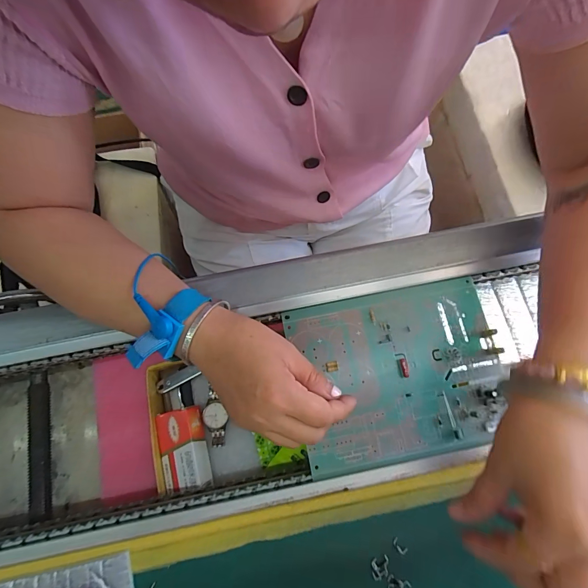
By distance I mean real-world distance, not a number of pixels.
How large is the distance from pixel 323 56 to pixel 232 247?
0.280m

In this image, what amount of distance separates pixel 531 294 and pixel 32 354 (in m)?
0.544

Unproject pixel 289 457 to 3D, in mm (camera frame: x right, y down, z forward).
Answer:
(-5, 172, 351)

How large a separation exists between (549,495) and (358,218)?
348mm

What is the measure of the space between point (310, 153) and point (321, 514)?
30.3 centimetres

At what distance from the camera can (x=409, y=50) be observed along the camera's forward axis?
8.63 inches

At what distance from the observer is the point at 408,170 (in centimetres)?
45.0

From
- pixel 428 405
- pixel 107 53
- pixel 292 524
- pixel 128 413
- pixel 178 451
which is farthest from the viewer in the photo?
pixel 128 413

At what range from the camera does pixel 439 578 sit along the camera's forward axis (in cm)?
25.1

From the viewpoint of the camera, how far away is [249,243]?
1.548 ft

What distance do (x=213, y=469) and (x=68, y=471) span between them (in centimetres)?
17.3

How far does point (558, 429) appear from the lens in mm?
195

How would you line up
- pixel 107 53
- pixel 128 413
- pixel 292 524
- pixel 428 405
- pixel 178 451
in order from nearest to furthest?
1. pixel 107 53
2. pixel 292 524
3. pixel 428 405
4. pixel 178 451
5. pixel 128 413

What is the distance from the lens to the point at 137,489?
13.98 inches

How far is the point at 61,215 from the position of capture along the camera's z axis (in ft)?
0.902

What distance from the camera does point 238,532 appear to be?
0.261 m

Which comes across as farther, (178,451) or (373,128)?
(178,451)

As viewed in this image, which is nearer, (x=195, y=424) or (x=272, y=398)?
(x=272, y=398)

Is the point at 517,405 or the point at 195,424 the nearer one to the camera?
the point at 517,405

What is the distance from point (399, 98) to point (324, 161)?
0.281 feet

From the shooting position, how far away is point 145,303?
247mm

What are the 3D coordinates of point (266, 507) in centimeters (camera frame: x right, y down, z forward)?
(-2.2, 17.2, 27.0)

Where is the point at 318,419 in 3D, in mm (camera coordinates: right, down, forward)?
(17, 87, 232)
